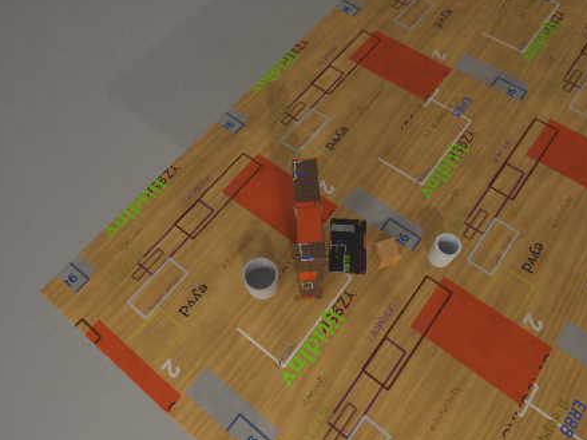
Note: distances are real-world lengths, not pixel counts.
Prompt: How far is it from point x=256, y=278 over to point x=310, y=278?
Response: around 124 millimetres

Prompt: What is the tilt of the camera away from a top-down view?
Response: around 26 degrees

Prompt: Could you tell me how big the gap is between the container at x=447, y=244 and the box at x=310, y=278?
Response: around 157 millimetres

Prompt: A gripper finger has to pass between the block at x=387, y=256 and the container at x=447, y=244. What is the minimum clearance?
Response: around 44 millimetres

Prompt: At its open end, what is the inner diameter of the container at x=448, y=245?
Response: around 28 millimetres

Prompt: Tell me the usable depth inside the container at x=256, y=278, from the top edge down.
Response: around 41 millimetres

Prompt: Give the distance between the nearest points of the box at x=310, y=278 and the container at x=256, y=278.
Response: around 28 millimetres

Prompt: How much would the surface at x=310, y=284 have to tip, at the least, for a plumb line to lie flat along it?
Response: around 0 degrees

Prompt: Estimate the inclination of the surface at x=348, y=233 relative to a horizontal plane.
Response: around 0 degrees

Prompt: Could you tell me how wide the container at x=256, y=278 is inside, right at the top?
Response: around 42 millimetres

